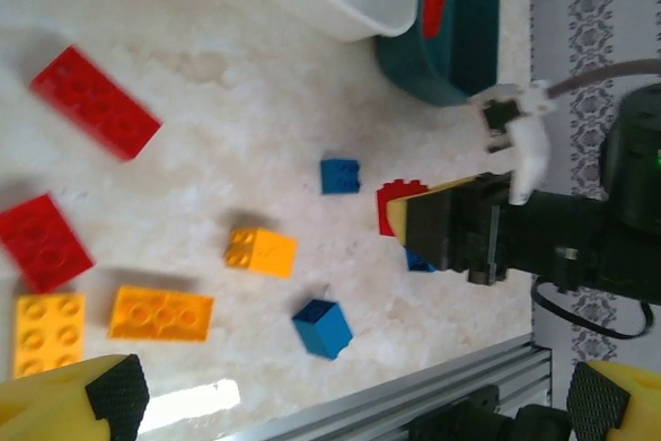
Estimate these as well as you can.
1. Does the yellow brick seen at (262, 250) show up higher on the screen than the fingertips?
Yes.
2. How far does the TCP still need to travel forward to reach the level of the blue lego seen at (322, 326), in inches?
8.6 inches forward.
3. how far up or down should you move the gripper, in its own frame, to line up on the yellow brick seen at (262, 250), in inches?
Move 3.6 inches down.
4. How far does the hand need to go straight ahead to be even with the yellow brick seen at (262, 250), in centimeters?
The yellow brick seen at (262, 250): 21.1 centimeters.
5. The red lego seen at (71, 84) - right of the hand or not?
No.
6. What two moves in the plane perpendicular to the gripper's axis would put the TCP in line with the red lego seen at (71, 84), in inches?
Move 6.3 inches left and 1.2 inches up.
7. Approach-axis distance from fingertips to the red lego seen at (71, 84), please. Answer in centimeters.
18.4 centimeters along the approach axis.
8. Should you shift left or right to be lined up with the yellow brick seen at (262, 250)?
Left, that's it.
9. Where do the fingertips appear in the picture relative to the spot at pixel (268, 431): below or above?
In the picture, the fingertips are above the spot at pixel (268, 431).
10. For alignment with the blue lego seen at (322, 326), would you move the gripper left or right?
Left, that's it.
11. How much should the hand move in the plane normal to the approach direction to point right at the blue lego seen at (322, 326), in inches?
You'd move 1.1 inches left and 6.6 inches down.
